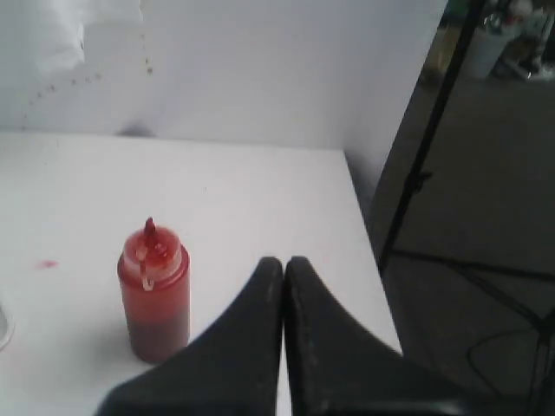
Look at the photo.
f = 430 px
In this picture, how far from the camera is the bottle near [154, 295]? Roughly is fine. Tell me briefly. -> Estimated at 17 in.
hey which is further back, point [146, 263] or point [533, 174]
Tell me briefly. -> Point [533, 174] is the more distant one.
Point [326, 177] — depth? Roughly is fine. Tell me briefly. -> Maybe 32 in.
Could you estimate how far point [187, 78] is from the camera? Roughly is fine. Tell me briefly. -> Roughly 29 in.
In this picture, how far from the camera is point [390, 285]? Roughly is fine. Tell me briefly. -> Roughly 61 in.
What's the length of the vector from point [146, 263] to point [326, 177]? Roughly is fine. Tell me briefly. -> Roughly 18 in.
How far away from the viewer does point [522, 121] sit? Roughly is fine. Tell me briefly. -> About 101 in from the camera.
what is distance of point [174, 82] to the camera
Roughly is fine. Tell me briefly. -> 29 in or so.
